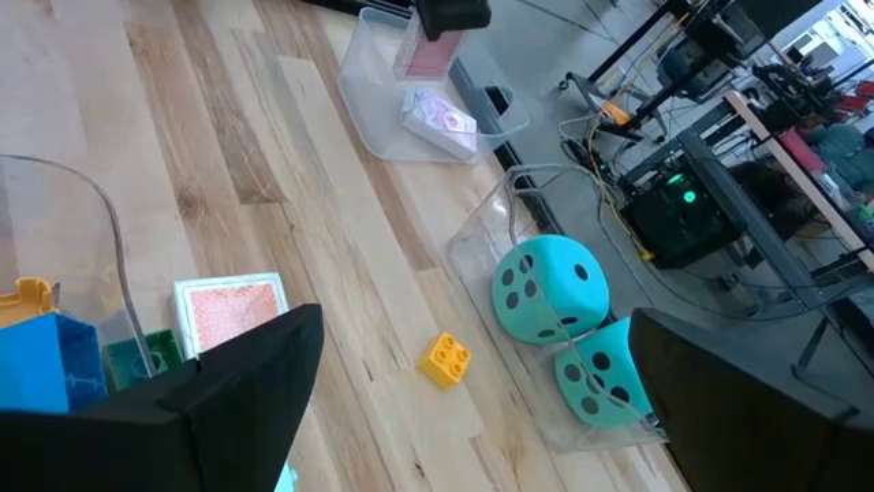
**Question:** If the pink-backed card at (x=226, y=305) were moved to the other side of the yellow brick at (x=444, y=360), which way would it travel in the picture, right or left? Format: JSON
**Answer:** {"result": "right"}

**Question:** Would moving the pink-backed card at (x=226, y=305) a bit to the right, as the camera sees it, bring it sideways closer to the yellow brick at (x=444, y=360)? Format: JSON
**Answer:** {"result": "yes"}

